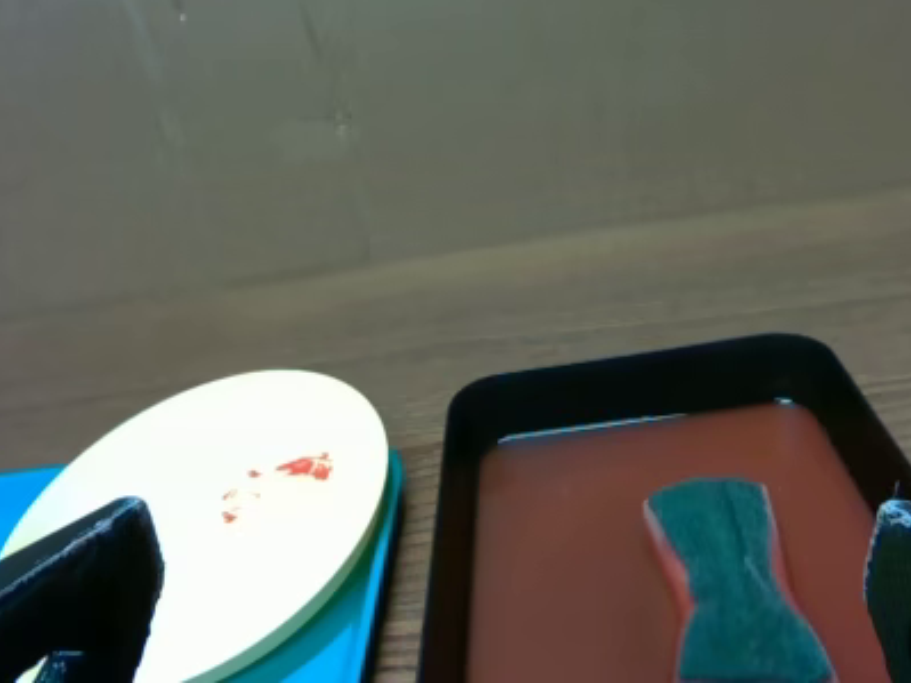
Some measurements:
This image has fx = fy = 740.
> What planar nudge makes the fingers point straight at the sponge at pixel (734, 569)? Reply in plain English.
That's 3.2 inches to the right and 5.4 inches down.
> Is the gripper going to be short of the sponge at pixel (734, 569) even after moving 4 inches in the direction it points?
Yes
